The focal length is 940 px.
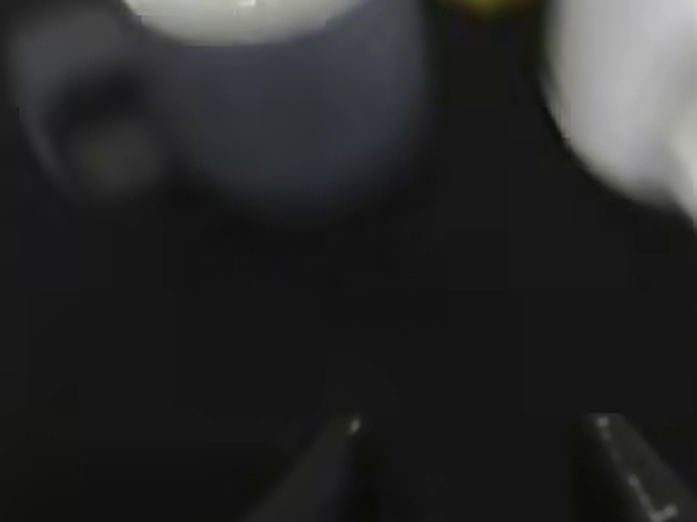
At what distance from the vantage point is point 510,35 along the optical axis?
0.32 meters

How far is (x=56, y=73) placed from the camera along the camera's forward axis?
0.27 m

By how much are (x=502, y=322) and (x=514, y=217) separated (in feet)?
0.12

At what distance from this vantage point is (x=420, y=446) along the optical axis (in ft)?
0.79

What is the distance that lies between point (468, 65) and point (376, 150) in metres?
0.06

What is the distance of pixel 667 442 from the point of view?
0.23 meters

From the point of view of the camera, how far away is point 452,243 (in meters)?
0.27

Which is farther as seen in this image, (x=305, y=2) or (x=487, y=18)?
(x=487, y=18)

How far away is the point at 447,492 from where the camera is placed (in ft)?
0.76

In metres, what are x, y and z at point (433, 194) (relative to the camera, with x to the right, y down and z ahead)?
(0.026, -0.021, 0.286)

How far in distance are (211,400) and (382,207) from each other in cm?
7.6

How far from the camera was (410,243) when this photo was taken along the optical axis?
10.89 inches

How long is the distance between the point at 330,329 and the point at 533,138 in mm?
91

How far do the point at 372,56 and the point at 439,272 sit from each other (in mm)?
64

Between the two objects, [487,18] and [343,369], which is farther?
[487,18]

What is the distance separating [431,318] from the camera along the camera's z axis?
0.26 m

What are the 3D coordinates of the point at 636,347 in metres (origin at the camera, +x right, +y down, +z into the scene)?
(0.077, 0.023, 0.246)

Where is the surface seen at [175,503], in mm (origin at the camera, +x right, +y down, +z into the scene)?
(-42, 60, 241)

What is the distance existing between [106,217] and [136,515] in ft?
0.32

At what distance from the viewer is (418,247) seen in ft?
0.90
